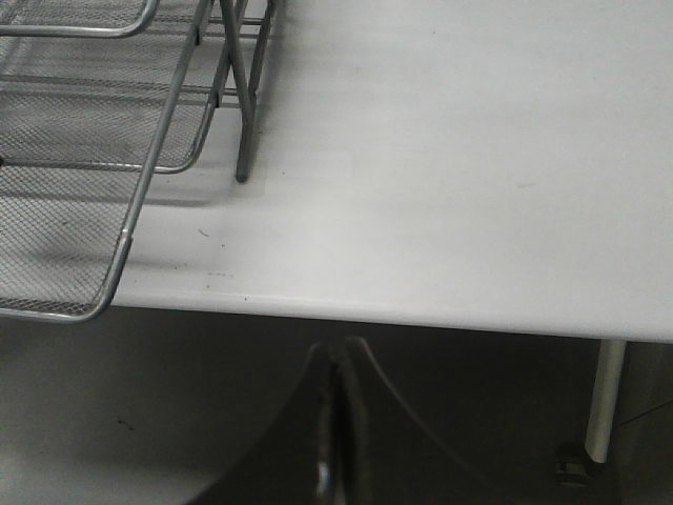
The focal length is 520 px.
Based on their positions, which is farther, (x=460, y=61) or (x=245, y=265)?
(x=460, y=61)

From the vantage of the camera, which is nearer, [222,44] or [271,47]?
[222,44]

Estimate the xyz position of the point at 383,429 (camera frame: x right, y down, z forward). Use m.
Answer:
(0.007, 0.028, 0.077)

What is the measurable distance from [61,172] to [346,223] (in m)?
0.261

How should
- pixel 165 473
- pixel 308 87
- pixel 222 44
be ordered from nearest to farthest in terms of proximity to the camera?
pixel 222 44 < pixel 308 87 < pixel 165 473

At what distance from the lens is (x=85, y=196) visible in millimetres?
454

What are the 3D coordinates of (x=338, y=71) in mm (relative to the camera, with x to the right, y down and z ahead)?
(5, -170, 522)

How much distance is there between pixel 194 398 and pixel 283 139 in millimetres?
732

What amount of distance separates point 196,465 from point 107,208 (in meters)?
0.718

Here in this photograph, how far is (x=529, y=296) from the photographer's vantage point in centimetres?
39.3

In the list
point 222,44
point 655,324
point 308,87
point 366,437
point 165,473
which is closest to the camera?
point 366,437

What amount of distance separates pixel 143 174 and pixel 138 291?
0.425 ft

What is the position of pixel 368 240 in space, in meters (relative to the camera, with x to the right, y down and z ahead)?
(0.029, 0.000, 0.422)

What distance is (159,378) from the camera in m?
1.042

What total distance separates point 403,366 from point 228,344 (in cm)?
33.0

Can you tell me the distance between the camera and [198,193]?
0.452 meters

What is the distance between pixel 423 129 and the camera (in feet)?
1.572

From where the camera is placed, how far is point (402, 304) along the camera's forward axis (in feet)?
1.290

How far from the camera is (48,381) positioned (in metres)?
1.076

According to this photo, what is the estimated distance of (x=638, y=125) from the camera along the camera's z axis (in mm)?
473

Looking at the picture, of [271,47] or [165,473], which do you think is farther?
[165,473]

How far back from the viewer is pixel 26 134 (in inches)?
18.79

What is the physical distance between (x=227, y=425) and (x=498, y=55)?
32.38 inches
